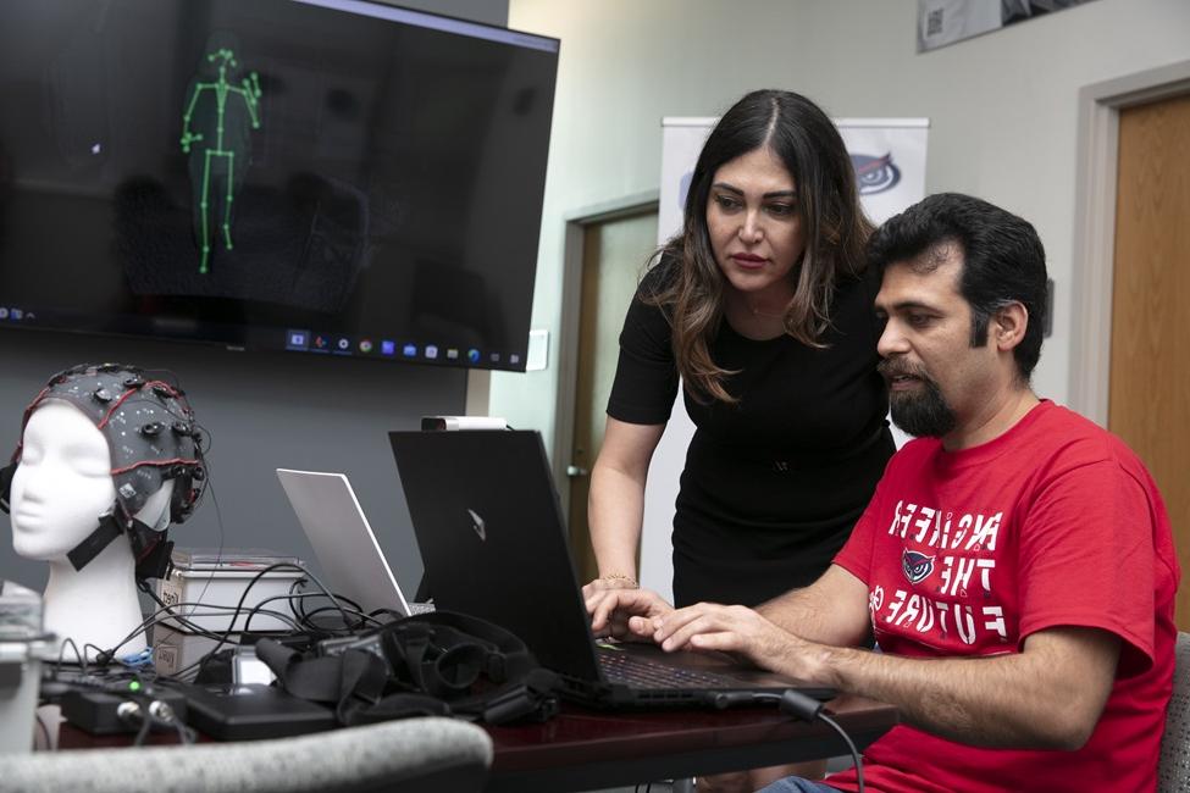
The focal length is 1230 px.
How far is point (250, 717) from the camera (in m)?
0.864
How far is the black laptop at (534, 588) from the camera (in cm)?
109.0
